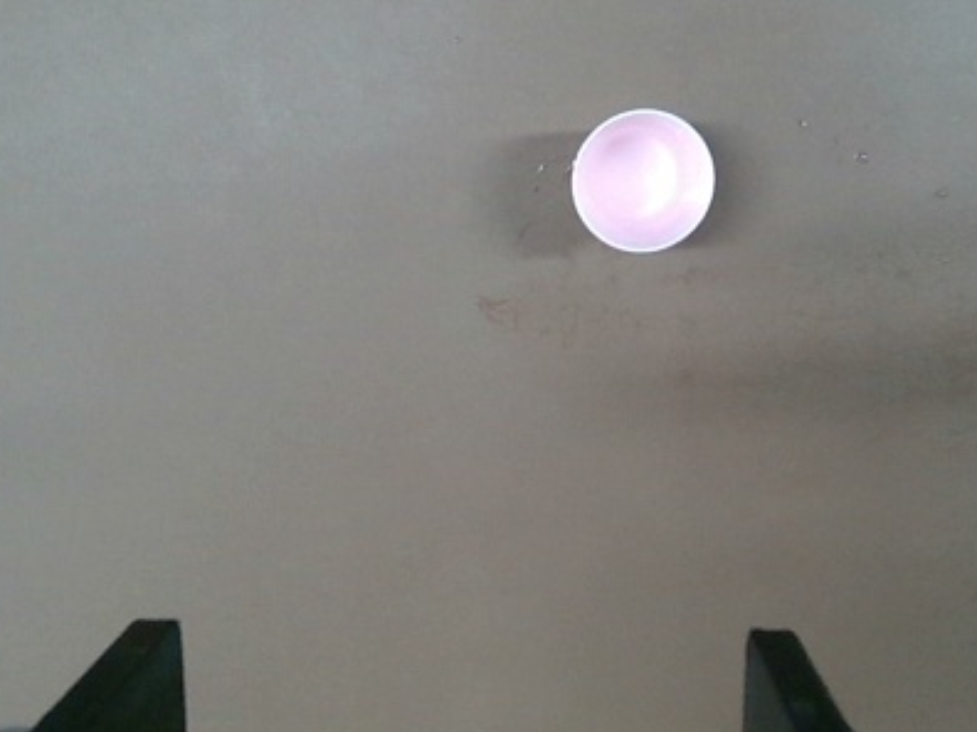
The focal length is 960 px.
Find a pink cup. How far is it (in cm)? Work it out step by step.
Pixel: (647, 168)
Edges: (643, 109), (643, 252)
Size in the image = 252 - 109 = 143 px
Real size ≈ 8.2 cm
Distance from the camera = focal length × real size / size in the image = 960 × 8.2 / 143 = 55.0 cm
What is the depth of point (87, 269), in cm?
62.0
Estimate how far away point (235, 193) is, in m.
0.607
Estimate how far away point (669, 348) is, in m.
0.618
